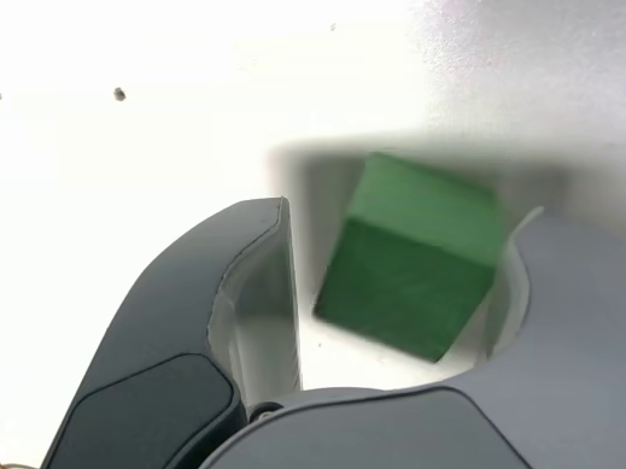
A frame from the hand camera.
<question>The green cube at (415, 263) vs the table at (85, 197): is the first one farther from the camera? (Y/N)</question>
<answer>N</answer>
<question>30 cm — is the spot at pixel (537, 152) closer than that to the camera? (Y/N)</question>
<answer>Y</answer>
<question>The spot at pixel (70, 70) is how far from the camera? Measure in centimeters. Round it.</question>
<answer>roughly 16 cm</answer>
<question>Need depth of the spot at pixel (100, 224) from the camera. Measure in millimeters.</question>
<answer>roughly 204 mm</answer>
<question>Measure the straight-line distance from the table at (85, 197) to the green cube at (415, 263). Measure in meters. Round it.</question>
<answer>roughly 0.15 m</answer>
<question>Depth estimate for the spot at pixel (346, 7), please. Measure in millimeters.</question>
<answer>roughly 130 mm</answer>
